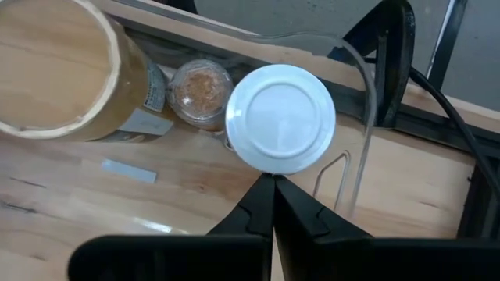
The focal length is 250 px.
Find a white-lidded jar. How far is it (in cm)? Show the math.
Location: (281, 117)
Endpoints: (225, 119), (335, 119)
Span in pixels = 335 - 225 = 110 px
Actual span ≈ 4.4 cm
Depth = focal length × actual span / span in pixels = 250 × 4.4 / 110 = 10.0 cm
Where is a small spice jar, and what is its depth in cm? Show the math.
Location: (201, 89)
Endpoints: (191, 124), (207, 59)
Span in pixels = √((207 - 191)² + (124 - 59)²) = 67 px
Actual span ≈ 4.1 cm
Depth = focal length × actual span / span in pixels = 250 × 4.1 / 67 = 15.3 cm
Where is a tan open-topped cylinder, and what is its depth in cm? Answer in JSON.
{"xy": [58, 70], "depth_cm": 9.8}
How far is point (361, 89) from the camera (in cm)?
21.4
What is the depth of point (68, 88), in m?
0.098
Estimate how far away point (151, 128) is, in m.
0.157
